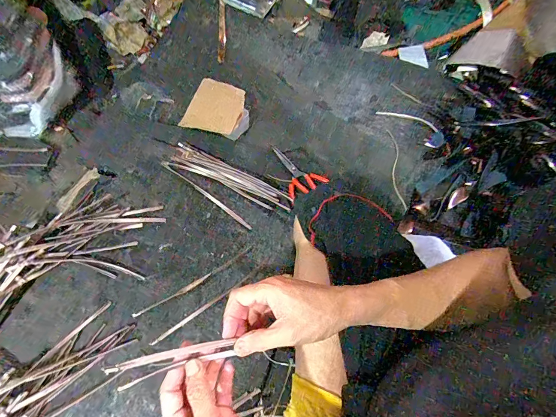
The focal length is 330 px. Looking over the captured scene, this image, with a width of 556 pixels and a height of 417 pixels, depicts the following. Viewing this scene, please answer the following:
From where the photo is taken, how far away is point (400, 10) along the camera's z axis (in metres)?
1.067

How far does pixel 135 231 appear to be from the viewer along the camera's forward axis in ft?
1.997

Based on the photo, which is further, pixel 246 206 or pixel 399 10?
pixel 399 10

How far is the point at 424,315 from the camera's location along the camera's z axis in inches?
14.41

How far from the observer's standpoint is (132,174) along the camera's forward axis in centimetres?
67.4

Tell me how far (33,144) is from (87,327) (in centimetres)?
46.9

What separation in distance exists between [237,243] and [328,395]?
0.298 m

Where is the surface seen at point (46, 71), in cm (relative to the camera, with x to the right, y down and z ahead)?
(-53.2, -31.4, 74.8)

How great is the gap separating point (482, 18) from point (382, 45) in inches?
9.73

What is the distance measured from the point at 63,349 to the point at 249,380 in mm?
295

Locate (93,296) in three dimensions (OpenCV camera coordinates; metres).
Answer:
(-0.312, 0.149, 0.551)

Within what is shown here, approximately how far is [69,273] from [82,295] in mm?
49

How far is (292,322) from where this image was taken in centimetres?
32.7

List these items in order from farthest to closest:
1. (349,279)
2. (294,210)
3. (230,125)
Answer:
(230,125) > (294,210) > (349,279)

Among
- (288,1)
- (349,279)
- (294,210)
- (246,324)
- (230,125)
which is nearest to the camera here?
(246,324)

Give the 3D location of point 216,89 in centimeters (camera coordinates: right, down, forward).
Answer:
(-14.1, -27.2, 74.3)

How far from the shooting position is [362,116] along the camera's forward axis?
0.802 meters

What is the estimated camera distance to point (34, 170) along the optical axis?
2.299 feet

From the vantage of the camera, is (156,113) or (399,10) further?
(399,10)

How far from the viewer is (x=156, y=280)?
0.577 metres

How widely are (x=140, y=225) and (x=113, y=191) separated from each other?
0.105m

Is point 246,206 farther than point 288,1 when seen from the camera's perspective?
No

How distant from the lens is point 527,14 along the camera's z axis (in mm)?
835
